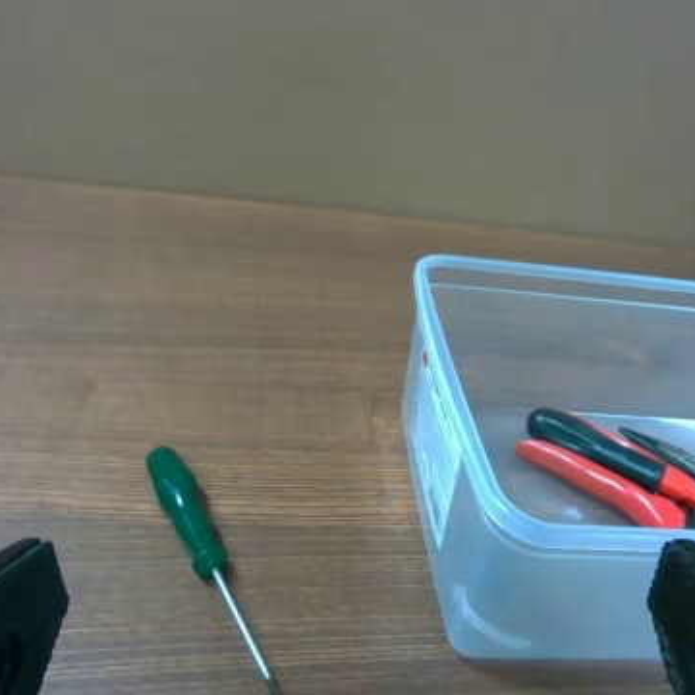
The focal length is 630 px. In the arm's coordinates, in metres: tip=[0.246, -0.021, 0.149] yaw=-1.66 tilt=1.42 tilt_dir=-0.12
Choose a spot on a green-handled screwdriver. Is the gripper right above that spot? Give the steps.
Green-handled screwdriver: pixel (178, 493)
Going straight down, the gripper lands: below the picture
Error right in the picture ≈ -0.062 m
Error up in the picture ≈ 0.138 m
Picture right, in the arm's axes = (cos(yaw), sin(yaw)) = (cos(-1.66), sin(-1.66)) = (-0.089, -0.996)
Picture up, in the arm's axes = (-sin(yaw), cos(yaw)) = (0.996, -0.089)
Move = error right × picture right + error up × picture up = -0.062 × (-0.089, -0.996) + 0.138 × (0.996, -0.089) = (0.143, 0.049) m
New position = tip + move = (0.246, -0.021) + (0.143, 0.049) = (0.389, 0.028) m
Distance to move = √(0.143² + 0.049²) = 0.151 m
Lined up (within 0.02 m)? 0.151 ≥ 0.02, so no
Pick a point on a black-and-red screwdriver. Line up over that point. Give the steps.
Black-and-red screwdriver: pixel (556, 427)
Going straight down, the gripper lands: below the picture
Error right in the picture ≈ 0.132 m
Error up in the picture ≈ 0.204 m
Picture right, in the arm's axes = (cos(yaw), sin(yaw)) = (cos(-1.66), sin(-1.66)) = (-0.089, -0.996)
Picture up, in the arm's axes = (-sin(yaw), cos(yaw)) = (0.996, -0.089)
Move = error right × picture right + error up × picture up = 0.132 × (-0.089, -0.996) + 0.204 × (0.996, -0.089) = (0.191, -0.150) m
New position = tip + move = (0.246, -0.021) + (0.191, -0.150) = (0.437, -0.171) m
Distance to move = √(0.191² + (-0.150)²) = 0.243 m
Already lined up (within 0.02 m)? 0.243 ≥ 0.02, so no
